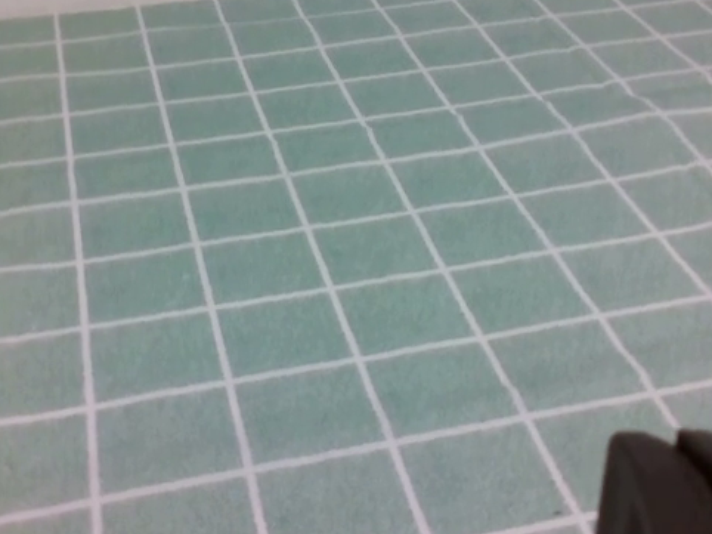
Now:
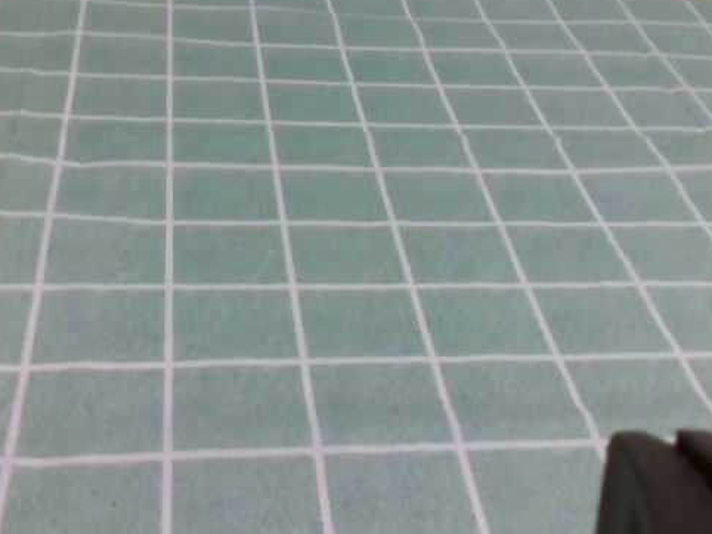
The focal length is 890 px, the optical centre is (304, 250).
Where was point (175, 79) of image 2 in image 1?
[71, 115]
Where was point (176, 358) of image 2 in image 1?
[98, 400]
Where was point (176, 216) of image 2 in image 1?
[86, 255]
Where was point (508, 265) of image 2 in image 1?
[425, 252]
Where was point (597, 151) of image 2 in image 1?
[501, 124]
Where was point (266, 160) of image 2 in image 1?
[173, 183]
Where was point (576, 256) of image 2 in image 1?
[490, 232]
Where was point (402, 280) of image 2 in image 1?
[321, 284]
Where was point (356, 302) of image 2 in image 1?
[276, 313]
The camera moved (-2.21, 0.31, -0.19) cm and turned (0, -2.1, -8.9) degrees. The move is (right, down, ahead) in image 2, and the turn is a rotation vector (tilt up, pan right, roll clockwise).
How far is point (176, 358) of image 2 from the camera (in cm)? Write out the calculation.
In image 1: (98, 400)
Lens distortion: small
With the camera's turn undone = (98, 400) rotated by (0, 2.1, 8.9) degrees = (111, 368)
Disparity in x = 111 − 176 = -65 px
Pixels from centre = 111 − 304 = -193 px
Depth = (focal length × move right − pixels from centre × move ahead) / disparity = (890 × (-2.21) − (-193) × (-0.19)) / (-65) = (-1966.9 − 36.67) / (-65) = -2003.57 / (-65) = 30.8 cm
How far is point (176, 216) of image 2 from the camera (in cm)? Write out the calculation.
In image 1: (86, 255)
Lens distortion: small
With the camera's turn undone = (86, 255) rotated by (0, 2.1, 8.9) degrees = (122, 224)
Disparity in x = 122 − 176 = -54 px
Pixels from centre = 122 − 304 = -182 px
Depth = (focal length × move right − pixels from centre × move ahead) / disparity = (890 × (-2.21) − (-182) × (-0.19)) / (-54) = (-1966.9 − 34.58) / (-54) = -2001.48 / (-54) = 37.1 cm
